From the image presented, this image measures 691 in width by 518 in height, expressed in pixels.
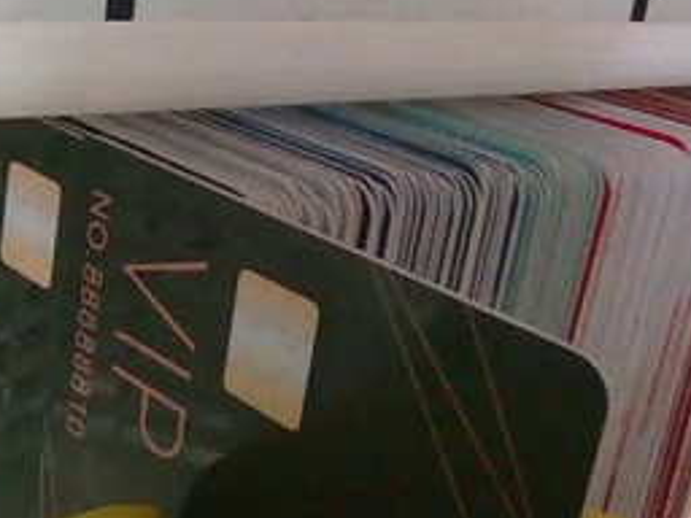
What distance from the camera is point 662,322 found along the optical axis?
0.417 feet

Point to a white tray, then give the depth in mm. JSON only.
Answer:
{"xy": [249, 66], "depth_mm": 99}

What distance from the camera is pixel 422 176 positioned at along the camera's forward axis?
0.10m

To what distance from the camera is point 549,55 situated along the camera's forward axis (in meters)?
0.12

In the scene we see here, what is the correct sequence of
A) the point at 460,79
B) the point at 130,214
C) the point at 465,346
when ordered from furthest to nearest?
1. the point at 460,79
2. the point at 130,214
3. the point at 465,346

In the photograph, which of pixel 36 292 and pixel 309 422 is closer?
pixel 309 422

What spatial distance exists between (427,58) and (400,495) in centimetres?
5.4

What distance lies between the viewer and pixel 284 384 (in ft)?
0.25

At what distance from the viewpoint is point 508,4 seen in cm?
17.1

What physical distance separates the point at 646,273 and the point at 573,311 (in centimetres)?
1.1

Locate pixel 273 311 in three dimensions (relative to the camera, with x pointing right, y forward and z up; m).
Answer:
(-0.005, 0.077, -0.004)

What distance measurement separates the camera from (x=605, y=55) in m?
0.13

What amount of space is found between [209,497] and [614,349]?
0.186 ft

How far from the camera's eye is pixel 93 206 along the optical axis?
0.298 ft

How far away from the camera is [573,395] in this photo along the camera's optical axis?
0.06 meters

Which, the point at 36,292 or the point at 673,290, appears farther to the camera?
the point at 673,290

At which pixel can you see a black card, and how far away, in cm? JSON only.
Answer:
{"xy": [384, 422], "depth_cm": 7.2}

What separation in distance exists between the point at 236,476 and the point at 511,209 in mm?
40

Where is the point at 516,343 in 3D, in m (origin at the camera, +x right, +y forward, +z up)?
(0.010, 0.065, -0.005)
